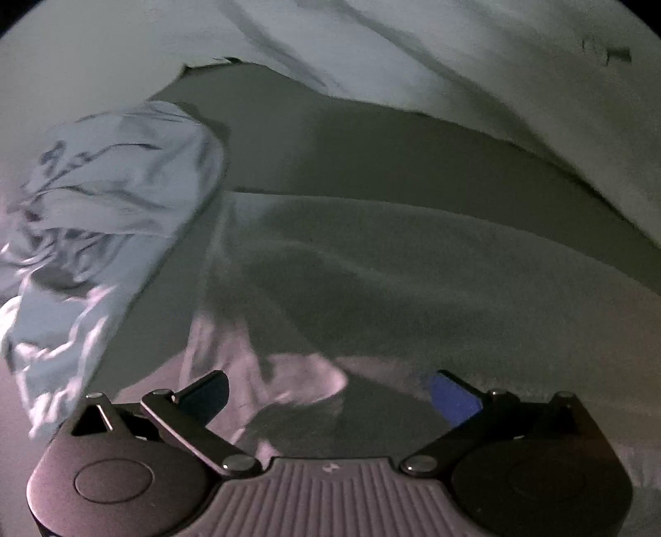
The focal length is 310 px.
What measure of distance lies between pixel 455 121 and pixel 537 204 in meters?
0.13

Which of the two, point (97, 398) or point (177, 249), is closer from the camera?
point (97, 398)

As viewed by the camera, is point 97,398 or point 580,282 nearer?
point 97,398

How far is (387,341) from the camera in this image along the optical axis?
0.583 feet

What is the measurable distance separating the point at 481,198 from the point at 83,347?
1.090ft

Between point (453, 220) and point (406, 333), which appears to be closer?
point (406, 333)

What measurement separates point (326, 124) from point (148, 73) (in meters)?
0.28

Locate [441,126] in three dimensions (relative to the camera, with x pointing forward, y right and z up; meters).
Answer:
(0.279, 0.119, 0.178)

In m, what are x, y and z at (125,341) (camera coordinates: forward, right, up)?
(0.172, -0.138, -0.033)

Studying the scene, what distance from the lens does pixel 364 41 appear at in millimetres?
263

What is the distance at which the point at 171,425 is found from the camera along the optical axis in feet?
0.23

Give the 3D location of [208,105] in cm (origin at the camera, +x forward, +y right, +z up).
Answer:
(29.4, -14.4, 22.2)

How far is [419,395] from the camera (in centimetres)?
16.3

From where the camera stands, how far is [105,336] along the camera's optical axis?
0.17m

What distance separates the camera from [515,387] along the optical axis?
0.16 m

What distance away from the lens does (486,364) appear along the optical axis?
0.561 feet

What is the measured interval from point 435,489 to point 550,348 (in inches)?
7.29

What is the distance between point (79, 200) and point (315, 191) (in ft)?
0.64

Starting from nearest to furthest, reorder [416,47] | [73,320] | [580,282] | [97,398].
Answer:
[97,398]
[73,320]
[580,282]
[416,47]

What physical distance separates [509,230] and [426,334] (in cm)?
12.4

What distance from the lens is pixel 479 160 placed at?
0.26 m

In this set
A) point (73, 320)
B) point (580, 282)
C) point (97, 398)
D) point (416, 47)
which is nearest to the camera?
point (97, 398)

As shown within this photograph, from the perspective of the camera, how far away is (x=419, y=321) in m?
0.18
